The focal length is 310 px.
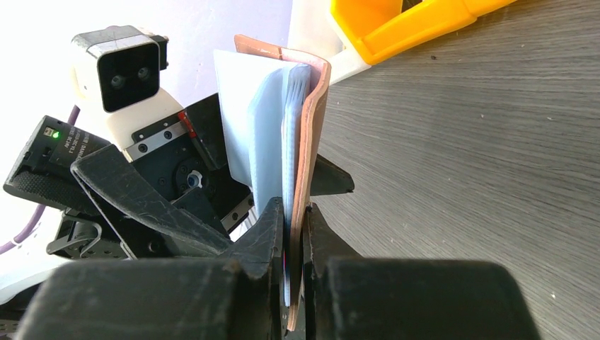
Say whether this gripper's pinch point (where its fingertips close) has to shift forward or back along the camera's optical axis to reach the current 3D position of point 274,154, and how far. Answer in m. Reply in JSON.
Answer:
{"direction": "back", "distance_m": 0.024}

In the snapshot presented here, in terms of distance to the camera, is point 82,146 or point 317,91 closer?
point 317,91

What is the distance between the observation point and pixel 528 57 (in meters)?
0.196

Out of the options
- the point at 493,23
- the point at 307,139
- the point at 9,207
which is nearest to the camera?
the point at 307,139

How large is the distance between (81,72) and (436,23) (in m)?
0.241

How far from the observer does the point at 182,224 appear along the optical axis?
0.159 meters

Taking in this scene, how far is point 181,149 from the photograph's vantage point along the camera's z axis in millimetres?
214

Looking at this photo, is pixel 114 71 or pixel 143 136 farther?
pixel 143 136

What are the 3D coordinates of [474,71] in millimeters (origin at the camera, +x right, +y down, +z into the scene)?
(132, -76, 232)

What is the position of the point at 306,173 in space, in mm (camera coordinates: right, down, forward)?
(1, 1, 108)

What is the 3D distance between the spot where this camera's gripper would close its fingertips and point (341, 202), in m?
0.244

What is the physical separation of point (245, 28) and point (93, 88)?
0.566 meters

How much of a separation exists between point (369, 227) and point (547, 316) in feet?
0.564

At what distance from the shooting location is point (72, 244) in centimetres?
27.8

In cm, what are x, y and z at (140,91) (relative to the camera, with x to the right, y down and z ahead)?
(-10.6, -5.2, 19.9)

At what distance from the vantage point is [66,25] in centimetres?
57.2

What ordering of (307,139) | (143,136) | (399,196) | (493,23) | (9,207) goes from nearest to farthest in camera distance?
1. (307,139)
2. (143,136)
3. (493,23)
4. (399,196)
5. (9,207)

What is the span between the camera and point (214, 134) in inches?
8.65

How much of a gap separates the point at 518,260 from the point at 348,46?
0.777 ft

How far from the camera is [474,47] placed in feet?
0.768

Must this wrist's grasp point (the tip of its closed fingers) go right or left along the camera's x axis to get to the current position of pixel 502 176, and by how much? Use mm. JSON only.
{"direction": "right", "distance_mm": 137}

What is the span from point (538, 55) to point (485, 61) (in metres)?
0.037

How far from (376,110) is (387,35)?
0.295 ft

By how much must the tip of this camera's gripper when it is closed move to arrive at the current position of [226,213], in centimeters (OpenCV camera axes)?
(-5.5, 1.6, 8.4)

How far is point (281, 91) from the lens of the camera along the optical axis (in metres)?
0.114

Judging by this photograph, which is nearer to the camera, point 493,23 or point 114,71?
point 114,71

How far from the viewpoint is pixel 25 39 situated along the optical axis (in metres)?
0.559
